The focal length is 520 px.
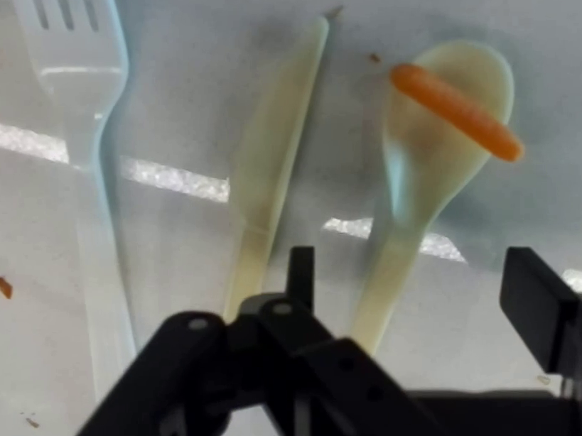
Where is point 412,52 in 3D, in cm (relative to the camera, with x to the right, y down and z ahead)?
(3.6, -4.8, 15.2)

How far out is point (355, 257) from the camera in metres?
0.174

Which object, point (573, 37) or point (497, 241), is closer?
point (573, 37)

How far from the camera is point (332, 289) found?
17.8 cm

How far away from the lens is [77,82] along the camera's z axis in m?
0.152

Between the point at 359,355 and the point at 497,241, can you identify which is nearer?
the point at 359,355

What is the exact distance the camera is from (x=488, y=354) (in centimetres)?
18.7

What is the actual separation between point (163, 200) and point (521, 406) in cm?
11.9

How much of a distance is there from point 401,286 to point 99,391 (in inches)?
4.57

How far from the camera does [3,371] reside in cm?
19.1

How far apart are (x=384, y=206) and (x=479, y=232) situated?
33mm

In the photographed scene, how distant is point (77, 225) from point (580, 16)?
164 mm

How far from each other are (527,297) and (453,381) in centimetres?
6.0

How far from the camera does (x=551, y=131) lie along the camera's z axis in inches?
6.25

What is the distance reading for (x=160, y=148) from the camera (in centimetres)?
16.2

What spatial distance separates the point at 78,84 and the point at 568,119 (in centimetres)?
14.6

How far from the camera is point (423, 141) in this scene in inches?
6.17

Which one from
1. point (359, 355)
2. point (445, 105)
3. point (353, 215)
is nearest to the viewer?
point (359, 355)

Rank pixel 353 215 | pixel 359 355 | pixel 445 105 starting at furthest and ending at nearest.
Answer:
pixel 353 215 > pixel 445 105 > pixel 359 355

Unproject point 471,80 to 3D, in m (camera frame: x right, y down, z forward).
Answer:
(0.053, -0.040, 0.151)

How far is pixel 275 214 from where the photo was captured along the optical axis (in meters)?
0.168

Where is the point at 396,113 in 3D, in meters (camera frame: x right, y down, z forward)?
(0.032, -0.031, 0.155)
